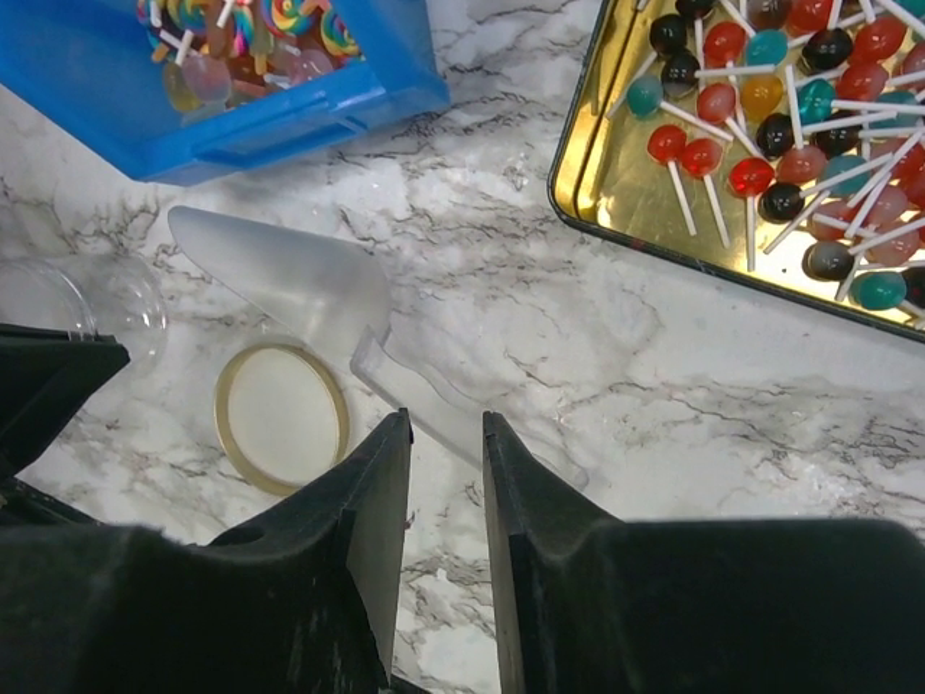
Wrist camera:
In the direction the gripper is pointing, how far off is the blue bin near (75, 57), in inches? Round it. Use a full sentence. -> The axial distance from the jaws to the blue bin near (75, 57) is 6 inches.
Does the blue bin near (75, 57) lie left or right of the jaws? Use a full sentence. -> To bring the tool in line with the blue bin near (75, 57), nudge it left.
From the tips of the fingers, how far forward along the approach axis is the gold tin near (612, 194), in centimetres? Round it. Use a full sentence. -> Looking down the gripper's axis, the fingertips are behind the gold tin near (612, 194) by 12 centimetres.
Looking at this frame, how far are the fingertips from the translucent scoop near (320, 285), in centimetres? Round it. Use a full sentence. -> Right now, the translucent scoop near (320, 285) is 11 centimetres from the gripper tips.
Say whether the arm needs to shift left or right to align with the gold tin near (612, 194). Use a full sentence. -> In the photo, the gold tin near (612, 194) is found to the right of the gripper.
